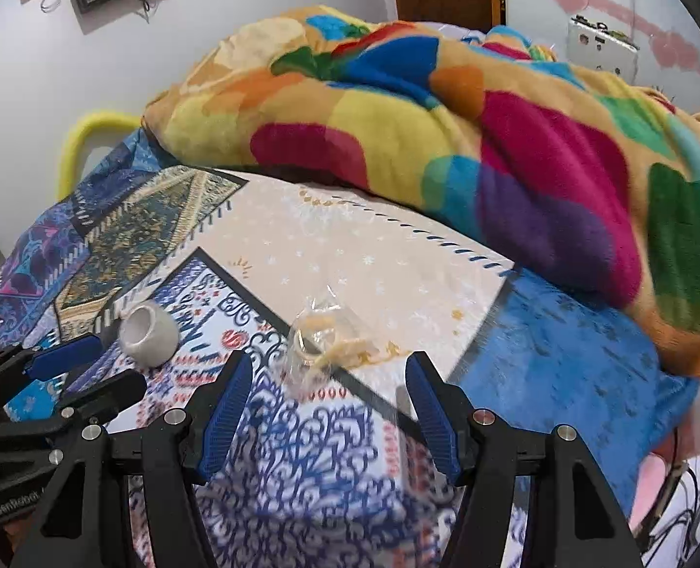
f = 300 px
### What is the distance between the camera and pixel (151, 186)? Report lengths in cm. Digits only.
30.4

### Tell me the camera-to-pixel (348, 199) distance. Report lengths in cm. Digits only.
25.8

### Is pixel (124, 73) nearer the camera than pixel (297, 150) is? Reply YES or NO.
NO

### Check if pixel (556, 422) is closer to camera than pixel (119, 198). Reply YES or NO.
YES

